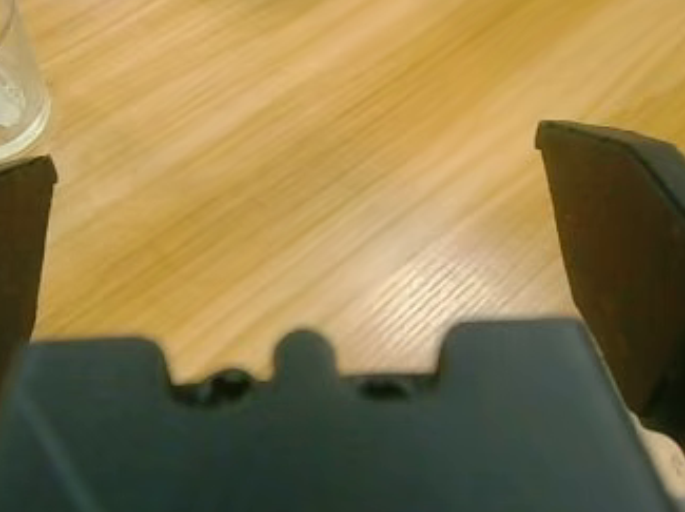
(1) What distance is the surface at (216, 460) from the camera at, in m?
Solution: The depth is 0.049 m.
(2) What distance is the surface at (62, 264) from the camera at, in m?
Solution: The depth is 0.303 m.
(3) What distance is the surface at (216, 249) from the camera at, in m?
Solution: The depth is 0.322 m.
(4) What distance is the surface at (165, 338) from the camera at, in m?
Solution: The depth is 0.304 m.
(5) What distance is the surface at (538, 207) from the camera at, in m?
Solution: The depth is 0.368 m.
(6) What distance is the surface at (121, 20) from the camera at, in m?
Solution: The depth is 0.348 m.
